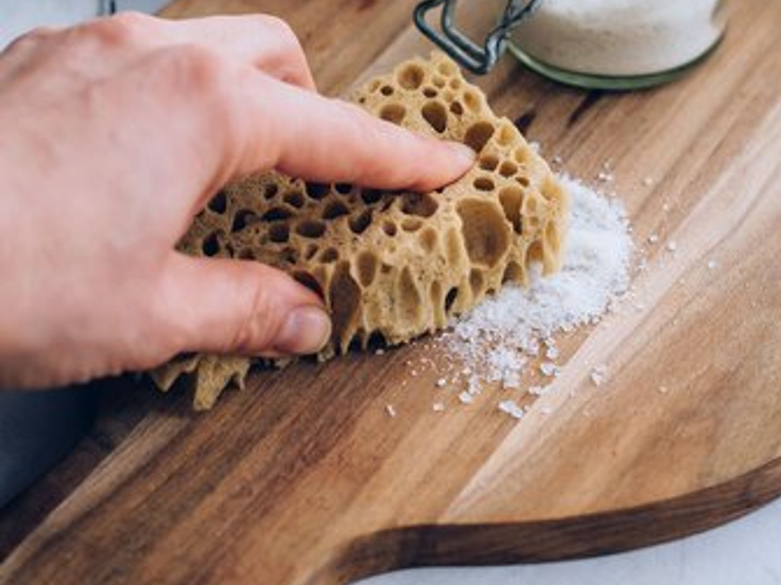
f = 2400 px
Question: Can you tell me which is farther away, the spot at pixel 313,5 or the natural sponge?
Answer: the spot at pixel 313,5

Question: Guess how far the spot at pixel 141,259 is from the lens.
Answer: 61.5 cm

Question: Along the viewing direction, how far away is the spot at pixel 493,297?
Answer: 67.8 cm

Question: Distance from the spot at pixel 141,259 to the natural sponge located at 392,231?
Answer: 8.1 cm

